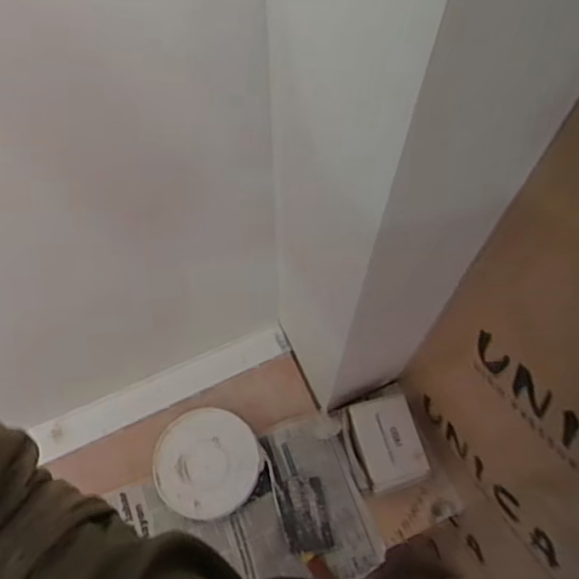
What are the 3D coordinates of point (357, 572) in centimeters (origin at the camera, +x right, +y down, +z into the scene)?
(10.9, 45.7, 95.3)

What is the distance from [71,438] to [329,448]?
1.471ft

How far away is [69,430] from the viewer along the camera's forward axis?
102.7cm

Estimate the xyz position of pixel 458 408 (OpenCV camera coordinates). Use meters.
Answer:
(0.241, 0.169, 0.840)

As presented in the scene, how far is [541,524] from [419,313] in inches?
11.89

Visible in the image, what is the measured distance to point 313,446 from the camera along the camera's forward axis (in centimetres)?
100.6

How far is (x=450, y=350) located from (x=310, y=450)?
1.141 ft

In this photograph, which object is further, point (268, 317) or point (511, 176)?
point (268, 317)

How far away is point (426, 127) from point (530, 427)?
369 millimetres

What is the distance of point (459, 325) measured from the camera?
719mm

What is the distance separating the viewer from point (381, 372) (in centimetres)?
100.5

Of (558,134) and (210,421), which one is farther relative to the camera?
(210,421)

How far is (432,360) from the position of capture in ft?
2.77

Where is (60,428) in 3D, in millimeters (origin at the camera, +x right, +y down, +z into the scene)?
(-397, 242, 1024)

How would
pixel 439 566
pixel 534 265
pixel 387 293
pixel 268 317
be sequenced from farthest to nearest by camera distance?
1. pixel 439 566
2. pixel 268 317
3. pixel 387 293
4. pixel 534 265

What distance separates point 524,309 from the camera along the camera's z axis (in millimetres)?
532

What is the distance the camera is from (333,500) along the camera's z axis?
0.97m

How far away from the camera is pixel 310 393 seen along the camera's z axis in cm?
105.9

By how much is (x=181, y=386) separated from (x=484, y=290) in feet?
2.04

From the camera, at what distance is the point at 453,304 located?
70.9 centimetres

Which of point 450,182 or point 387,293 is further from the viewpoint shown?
point 387,293

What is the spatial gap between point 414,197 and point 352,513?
0.54 metres

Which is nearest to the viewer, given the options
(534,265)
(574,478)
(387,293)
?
(534,265)
